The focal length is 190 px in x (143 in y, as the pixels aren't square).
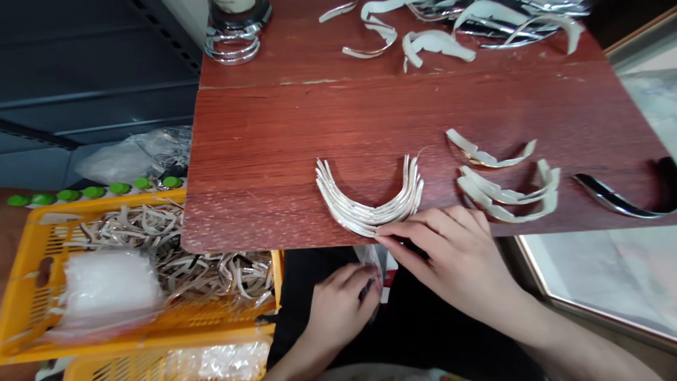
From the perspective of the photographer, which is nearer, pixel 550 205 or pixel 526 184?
pixel 550 205

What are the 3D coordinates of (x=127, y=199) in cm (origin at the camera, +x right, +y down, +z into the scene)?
(-62.2, 3.8, 52.3)

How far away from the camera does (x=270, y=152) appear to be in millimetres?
230

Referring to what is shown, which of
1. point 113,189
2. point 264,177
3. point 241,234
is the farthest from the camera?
point 113,189

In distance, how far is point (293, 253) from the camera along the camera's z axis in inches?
15.18

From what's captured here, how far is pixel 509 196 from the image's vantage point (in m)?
0.211

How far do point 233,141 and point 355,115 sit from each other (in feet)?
0.539

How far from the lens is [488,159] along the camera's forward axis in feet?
0.723

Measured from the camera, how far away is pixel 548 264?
0.744 meters

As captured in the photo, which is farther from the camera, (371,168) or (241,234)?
(371,168)

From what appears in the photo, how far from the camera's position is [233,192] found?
8.44 inches

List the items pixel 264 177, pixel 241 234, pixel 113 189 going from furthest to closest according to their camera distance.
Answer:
pixel 113 189, pixel 264 177, pixel 241 234

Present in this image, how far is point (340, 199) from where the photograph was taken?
20.5cm

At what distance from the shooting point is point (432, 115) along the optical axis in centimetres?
24.8

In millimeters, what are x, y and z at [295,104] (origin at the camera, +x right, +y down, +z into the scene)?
(-59, -156, 247)

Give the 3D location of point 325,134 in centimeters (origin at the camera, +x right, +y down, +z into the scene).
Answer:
(-1.7, -9.6, 23.8)

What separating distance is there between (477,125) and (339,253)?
0.347m

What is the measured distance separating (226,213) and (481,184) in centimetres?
28.1

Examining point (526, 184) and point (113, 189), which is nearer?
point (526, 184)

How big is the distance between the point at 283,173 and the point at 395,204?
135mm

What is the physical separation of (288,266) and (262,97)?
0.399m

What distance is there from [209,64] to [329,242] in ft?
1.217

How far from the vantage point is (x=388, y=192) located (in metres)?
0.225
